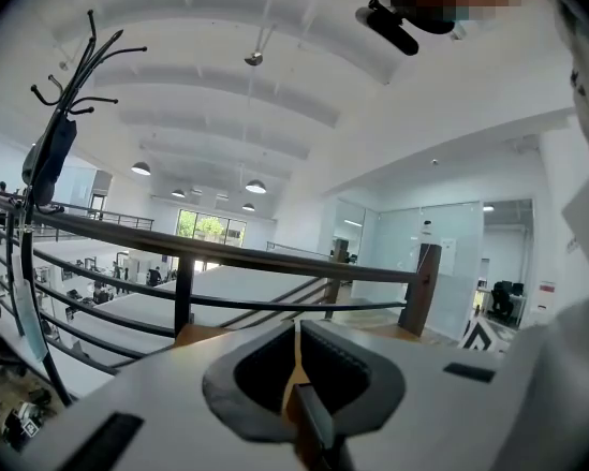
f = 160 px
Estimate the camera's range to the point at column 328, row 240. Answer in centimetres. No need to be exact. 358 centimetres
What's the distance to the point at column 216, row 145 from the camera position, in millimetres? 4228 millimetres
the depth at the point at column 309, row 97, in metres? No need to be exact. 2.49 metres
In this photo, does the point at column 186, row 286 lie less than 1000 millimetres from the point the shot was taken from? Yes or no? Yes
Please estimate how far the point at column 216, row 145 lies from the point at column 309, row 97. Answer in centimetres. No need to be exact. 313 centimetres
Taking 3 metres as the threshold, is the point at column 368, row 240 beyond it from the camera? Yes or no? Yes
